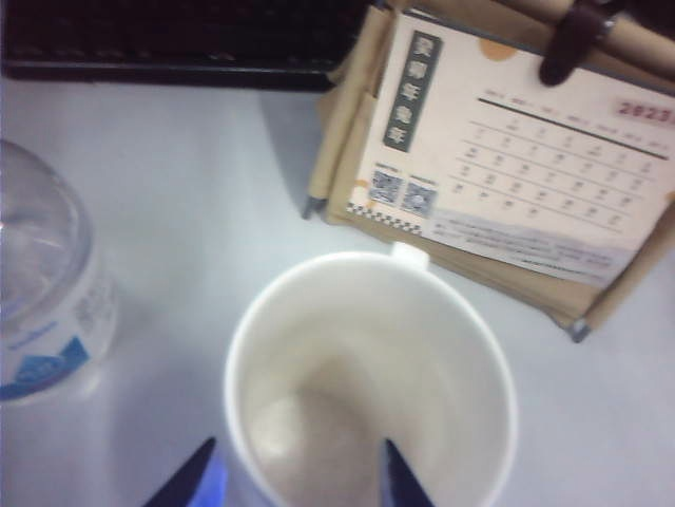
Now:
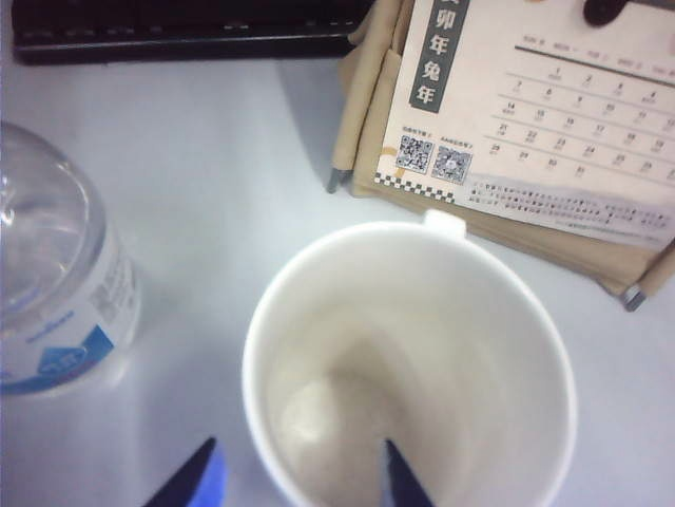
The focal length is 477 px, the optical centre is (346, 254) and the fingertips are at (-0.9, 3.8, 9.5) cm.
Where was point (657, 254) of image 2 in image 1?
[601, 291]
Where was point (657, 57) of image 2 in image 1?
[601, 116]
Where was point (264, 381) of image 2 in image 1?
[243, 395]
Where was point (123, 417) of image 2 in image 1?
[96, 427]
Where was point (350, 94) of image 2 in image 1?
[328, 129]
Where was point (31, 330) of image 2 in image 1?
[14, 337]
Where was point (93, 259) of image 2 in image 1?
[78, 272]
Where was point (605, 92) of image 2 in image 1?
[557, 144]
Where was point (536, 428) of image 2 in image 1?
[482, 441]
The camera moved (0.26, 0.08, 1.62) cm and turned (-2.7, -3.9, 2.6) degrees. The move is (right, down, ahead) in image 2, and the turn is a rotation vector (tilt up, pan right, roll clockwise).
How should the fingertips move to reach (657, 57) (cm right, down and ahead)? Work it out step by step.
Same point in image 1: (601, 116)
Lens distortion: small, but the shift is too small to rely on once the turn is undone
Estimated depth ≈ 21.3 cm
Right of the camera = (x - centre x) × depth / focal length = (657 - 346) × 21.3 / 477 = 13.9 cm
Down from the camera = (y - centre y) × depth / focal length = (57 - 254) × 21.3 / 477 = -8.8 cm
Offset = (right, down, depth) - fingertips = (13.9, -8.8, 21.3) - (-0.9, 3.8, 9.5) = (14.8, -12.6, 11.8) cm
If I closed now, would that point be between the fingertips? no
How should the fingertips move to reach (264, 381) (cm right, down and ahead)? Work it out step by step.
Same point in image 1: (243, 395)
Lens distortion: small
With the camera's turn undone = (243, 395) rotated by (2.7, 3.9, -2.6) degrees = (283, 373)
Parallax in x = 283 - 264 = 19 px
Pixels from centre = 283 - 346 = -63 px
Depth = (focal length × move right - pixels from centre × move ahead) / parallax = (477 × 0.26 - (-63) × 1.62) / 19 = (124.02 - (-102.06)) / 19 = 226.08 / 19 = 11.9 cm
Right of the camera = (x - centre x) × depth / focal length = (264 - 346) × 11.9 / 477 = -2.0 cm
Down from the camera = (y - centre y) × depth / focal length = (381 - 254) × 11.9 / 477 = 3.2 cm
Offset = (right, down, depth) - fingertips = (-2.0, 3.2, 11.9) - (-0.9, 3.8, 9.5) = (-1.1, -0.6, 2.4) cm
If I closed now, would that point be between the fingertips? no
